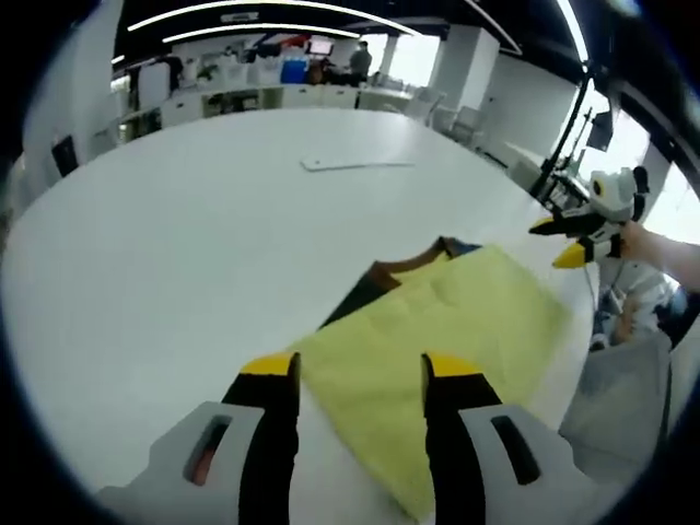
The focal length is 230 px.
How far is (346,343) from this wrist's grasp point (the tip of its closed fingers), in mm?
72

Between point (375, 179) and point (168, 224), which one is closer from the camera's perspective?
point (168, 224)

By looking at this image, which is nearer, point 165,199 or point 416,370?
point 416,370

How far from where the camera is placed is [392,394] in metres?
0.166

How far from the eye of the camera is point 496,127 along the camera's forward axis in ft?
11.703

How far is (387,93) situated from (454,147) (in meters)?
2.285

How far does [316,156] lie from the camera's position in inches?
18.24

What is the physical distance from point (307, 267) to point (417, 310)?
4.96 inches

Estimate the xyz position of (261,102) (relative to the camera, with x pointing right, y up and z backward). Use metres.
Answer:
(-1.293, 2.052, -2.384)

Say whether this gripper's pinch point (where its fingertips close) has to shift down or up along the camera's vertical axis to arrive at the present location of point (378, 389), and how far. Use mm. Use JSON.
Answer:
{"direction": "down", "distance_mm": 58}

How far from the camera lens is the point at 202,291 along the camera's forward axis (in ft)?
0.658

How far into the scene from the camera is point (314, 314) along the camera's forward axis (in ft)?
0.701

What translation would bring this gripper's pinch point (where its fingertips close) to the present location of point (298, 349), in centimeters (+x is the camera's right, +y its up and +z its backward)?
(-4.9, -2.8, -5.7)

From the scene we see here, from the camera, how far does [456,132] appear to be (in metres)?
3.032

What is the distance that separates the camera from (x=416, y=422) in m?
0.153

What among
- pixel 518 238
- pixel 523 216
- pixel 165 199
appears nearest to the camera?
pixel 165 199

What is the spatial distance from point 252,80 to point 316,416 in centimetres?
243.3

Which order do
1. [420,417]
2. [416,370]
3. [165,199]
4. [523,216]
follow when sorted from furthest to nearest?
[523,216], [165,199], [416,370], [420,417]

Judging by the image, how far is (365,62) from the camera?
9.442 ft

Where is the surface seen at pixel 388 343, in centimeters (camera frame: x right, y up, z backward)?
(2.6, -7.7, -19.7)

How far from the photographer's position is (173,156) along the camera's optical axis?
39.3 cm

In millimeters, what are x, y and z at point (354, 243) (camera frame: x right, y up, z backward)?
(-6, 17, -293)

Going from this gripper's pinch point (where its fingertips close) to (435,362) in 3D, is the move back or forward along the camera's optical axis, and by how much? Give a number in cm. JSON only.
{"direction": "back", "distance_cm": 3.3}

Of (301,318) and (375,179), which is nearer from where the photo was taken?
(301,318)

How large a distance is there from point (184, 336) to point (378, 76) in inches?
158.21

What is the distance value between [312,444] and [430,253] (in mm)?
262

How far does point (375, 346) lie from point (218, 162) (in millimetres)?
459
